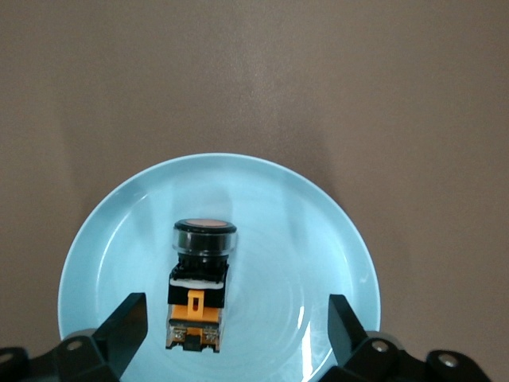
[INFO] the light-blue plate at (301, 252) depth along approach from the gripper tips: 2.8cm.
[INFO] L/R of the light-blue plate w.r.t. gripper: Right.
